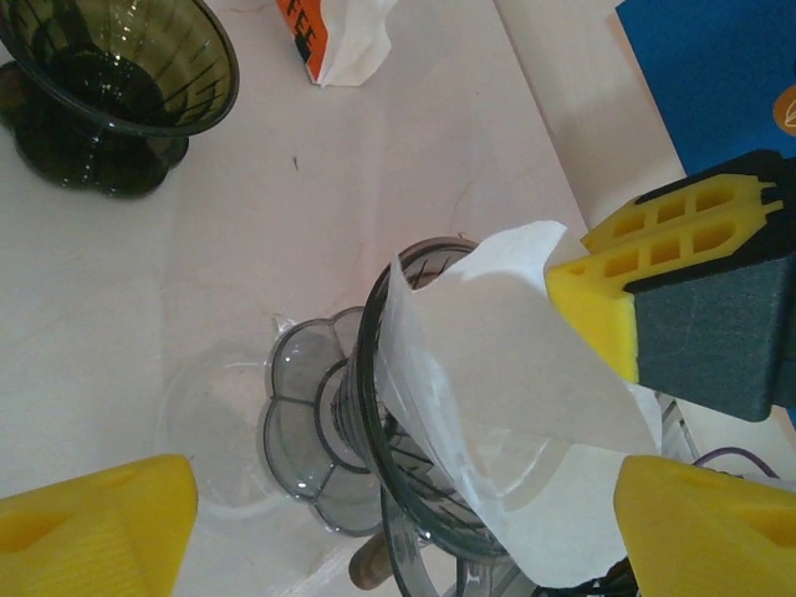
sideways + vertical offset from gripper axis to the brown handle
0.018 m left and 0.165 m down.

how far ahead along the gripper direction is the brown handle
0.099 m.

